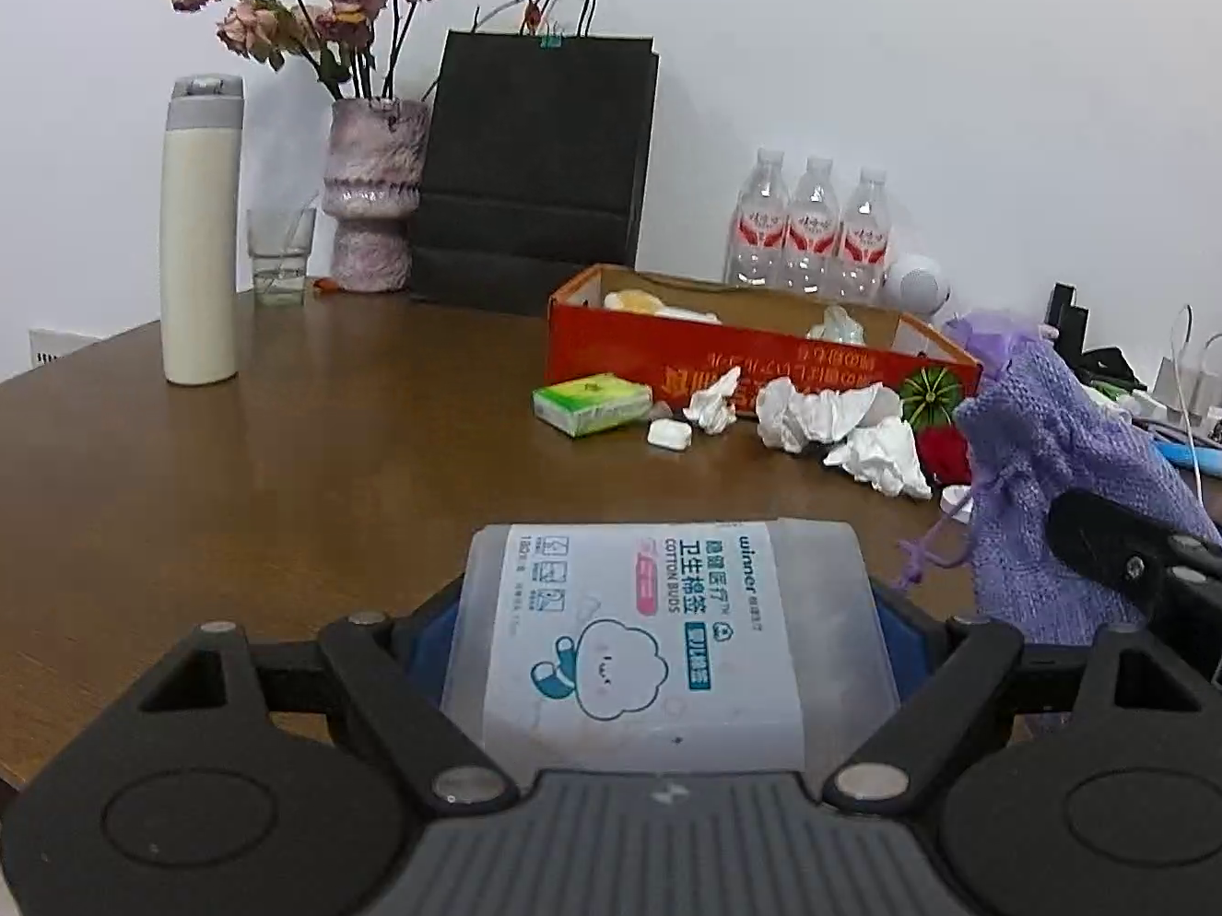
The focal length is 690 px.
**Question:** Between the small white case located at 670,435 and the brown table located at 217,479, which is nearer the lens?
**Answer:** The closer one is the brown table.

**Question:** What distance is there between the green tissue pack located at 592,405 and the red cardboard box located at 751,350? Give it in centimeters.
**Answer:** roughly 12.4 centimeters

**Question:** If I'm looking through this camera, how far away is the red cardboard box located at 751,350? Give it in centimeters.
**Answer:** About 48.5 centimeters from the camera.

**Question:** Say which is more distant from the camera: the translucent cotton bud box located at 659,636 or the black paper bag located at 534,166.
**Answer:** It's the black paper bag.

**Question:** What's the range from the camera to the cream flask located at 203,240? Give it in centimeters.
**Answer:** Around 39.1 centimeters.

